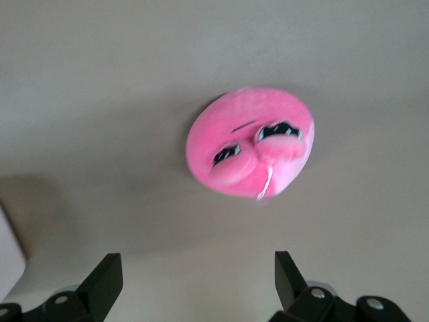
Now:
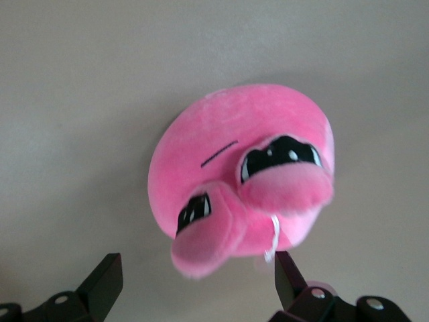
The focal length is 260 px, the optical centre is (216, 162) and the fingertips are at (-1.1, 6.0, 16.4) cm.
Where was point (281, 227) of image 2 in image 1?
[272, 175]
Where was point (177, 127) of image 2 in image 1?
[218, 105]
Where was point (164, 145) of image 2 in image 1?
[207, 116]
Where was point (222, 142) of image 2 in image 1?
[247, 120]
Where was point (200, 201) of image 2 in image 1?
[232, 148]
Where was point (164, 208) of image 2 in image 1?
[201, 155]
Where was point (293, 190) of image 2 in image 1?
[285, 147]
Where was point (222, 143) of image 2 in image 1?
[247, 120]
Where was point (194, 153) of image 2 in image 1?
[228, 123]
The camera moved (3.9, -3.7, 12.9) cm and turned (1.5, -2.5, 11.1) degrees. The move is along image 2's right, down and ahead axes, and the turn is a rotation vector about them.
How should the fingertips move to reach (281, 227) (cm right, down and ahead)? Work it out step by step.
Match in image 1: (272, 175)
Lens distortion: small
Corrected for the turn = (272, 175) rotated by (-1.5, 2.5, -11.1) degrees = (286, 170)
Disparity in y = 170 - 227 = -57 px
Pixels from centre = 170 - 162 = 8 px
Depth = (focal length · move down - pixels from centre · move ahead) / disparity = (260 · (-3.7) - 8 · 12.9) / (-57) = (-962 - 103.2) / (-57) = -1065.2 / (-57) = 18.7 cm
Right of the camera = (x - centre x) · depth / focal length = (281 - 216) · 18.7 / 260 = 4.7 cm
Down from the camera = (y - centre y) · depth / focal length = (227 - 162) · 18.7 / 260 = 4.7 cm
From the fingertips = (right, down, depth) - fingertips = (4.7, 4.7, 18.7) - (-1.1, 6.0, 16.4) = (5.8, -1.3, 2.3) cm
If I closed now, would that point be between the fingertips? no
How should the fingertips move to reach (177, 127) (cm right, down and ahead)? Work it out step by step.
Match in image 1: (218, 105)
Lens distortion: small
Corrected for the turn = (218, 105) rotated by (-1.5, 2.5, -11.1) degrees = (219, 112)
Disparity in x = 219 - 177 = 42 px
Pixels from centre = 219 - 216 = 3 px
Depth = (focal length · move right - pixels from centre · move ahead) / disparity = (260 · 3.9 - 3 · 12.9) / 42 = (1014 - 38.7) / 42 = 975.3 / 42 = 23.2 cm
Right of the camera = (x - centre x) · depth / focal length = (177 - 216) · 23.2 / 260 = -3.5 cm
Down from the camera = (y - centre y) · depth / focal length = (127 - 162) · 23.2 / 260 = -3.1 cm
From the fingertips = (right, down, depth) - fingertips = (-3.5, -3.1, 23.2) - (-1.1, 6.0, 16.4) = (-2.4, -9.1, 6.8) cm
If I closed now, would that point be between the fingertips? no
